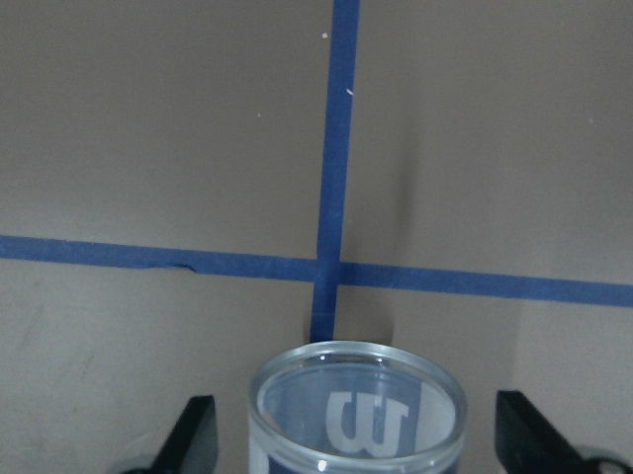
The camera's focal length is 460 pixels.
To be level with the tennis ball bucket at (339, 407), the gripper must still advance 4cm.
